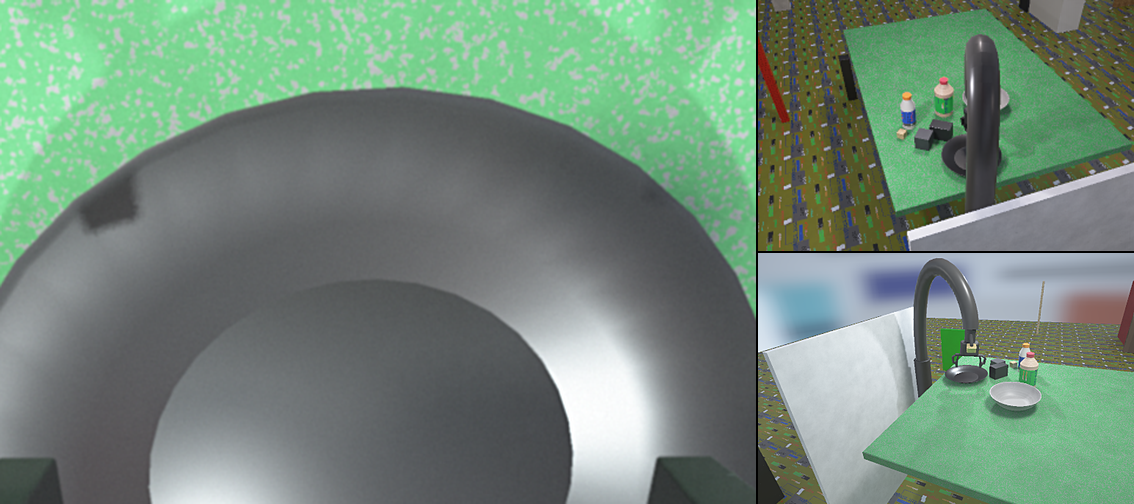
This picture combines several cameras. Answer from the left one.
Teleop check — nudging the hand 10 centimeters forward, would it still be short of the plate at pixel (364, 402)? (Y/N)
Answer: N
